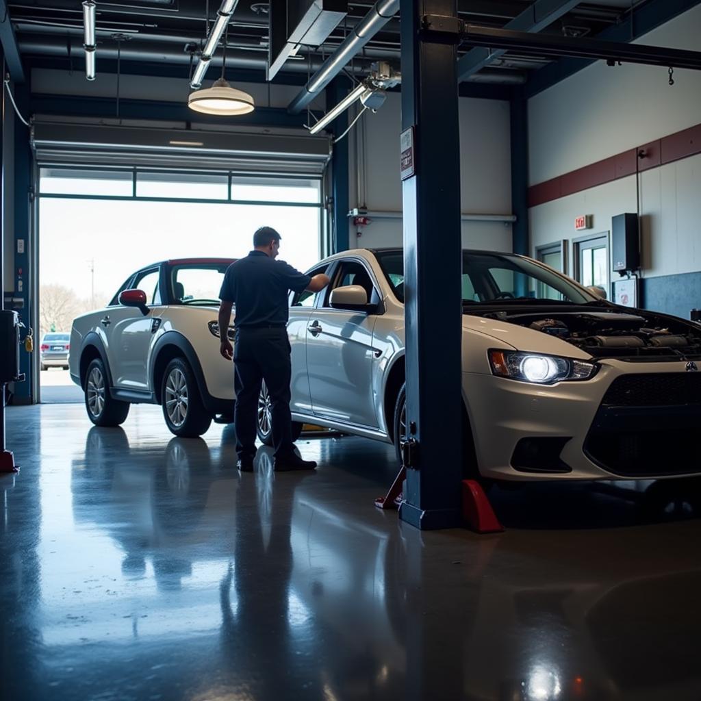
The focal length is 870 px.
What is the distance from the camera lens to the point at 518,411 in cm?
393

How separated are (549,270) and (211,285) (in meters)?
3.50

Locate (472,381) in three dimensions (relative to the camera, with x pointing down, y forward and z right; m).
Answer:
(0.15, 4.12, 0.58)

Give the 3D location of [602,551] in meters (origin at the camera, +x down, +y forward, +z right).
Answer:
(0.84, 3.62, 1.05)

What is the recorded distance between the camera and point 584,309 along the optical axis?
4883 mm

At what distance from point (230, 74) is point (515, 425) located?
11902mm

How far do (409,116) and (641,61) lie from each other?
4.28ft

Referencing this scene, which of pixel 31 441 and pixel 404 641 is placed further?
pixel 31 441

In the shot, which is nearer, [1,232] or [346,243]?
[1,232]

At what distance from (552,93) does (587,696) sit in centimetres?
1356

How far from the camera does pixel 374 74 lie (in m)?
11.3

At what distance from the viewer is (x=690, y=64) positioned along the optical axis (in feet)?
14.9

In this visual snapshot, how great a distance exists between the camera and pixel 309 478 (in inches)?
220

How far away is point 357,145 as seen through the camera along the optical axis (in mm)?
14836

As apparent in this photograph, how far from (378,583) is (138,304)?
5260 millimetres

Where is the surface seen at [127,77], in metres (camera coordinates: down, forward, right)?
(-4.41, 14.02, -3.59)

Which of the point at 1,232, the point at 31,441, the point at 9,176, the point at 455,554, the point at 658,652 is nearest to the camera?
the point at 658,652

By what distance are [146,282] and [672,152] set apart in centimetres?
712

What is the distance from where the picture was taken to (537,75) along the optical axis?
583 inches

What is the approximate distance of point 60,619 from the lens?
2775 millimetres

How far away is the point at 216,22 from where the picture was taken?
9.87 meters

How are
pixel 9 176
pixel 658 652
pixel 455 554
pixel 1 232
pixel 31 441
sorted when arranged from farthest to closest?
1. pixel 9 176
2. pixel 31 441
3. pixel 1 232
4. pixel 455 554
5. pixel 658 652

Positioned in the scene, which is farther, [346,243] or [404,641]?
[346,243]
